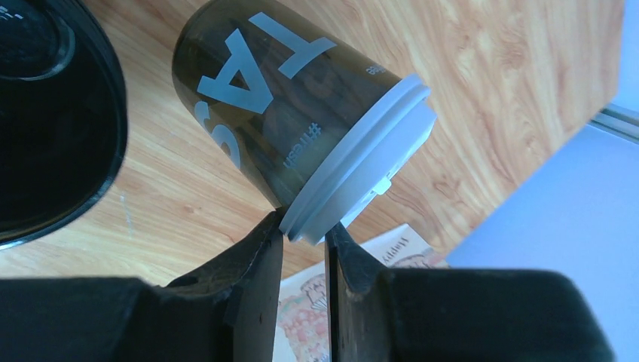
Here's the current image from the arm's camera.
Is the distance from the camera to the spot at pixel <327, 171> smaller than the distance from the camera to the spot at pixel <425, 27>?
Yes
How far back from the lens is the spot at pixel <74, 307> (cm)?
3.2 cm
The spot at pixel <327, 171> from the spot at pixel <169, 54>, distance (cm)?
14.5 cm
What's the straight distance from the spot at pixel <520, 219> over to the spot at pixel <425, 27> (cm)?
41.3 cm
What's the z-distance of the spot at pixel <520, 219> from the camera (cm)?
52.8 cm
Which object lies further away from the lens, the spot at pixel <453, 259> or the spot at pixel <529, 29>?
The spot at pixel <453, 259>
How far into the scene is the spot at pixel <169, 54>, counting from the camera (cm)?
18.9 cm
